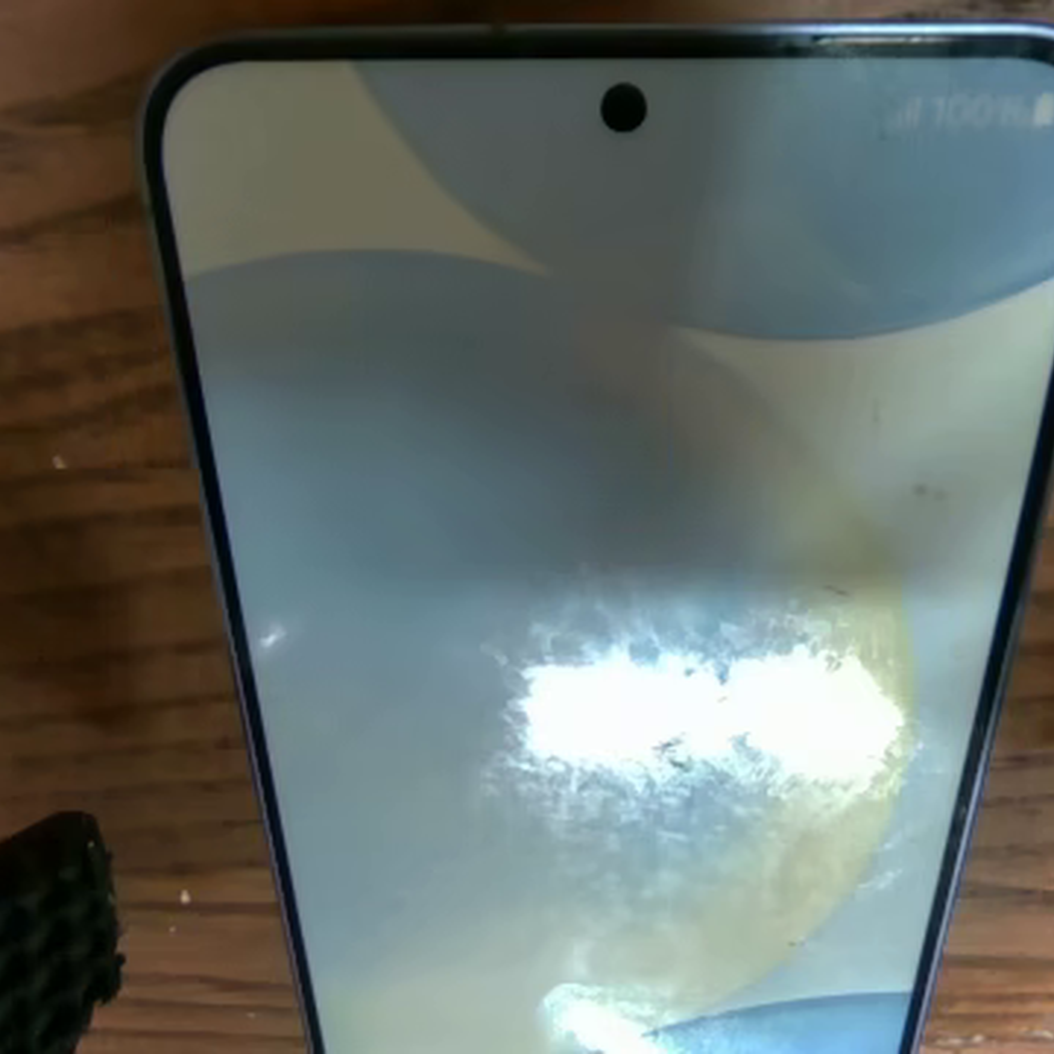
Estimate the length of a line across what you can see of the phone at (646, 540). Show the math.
Physical size ≈ 7.5 cm
Edges: (212, 540), (1034, 540)
Apparent size = 1034 − 212 = 822 px
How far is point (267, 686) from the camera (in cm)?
9.5
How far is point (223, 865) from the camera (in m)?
0.116
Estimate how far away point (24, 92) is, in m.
0.079
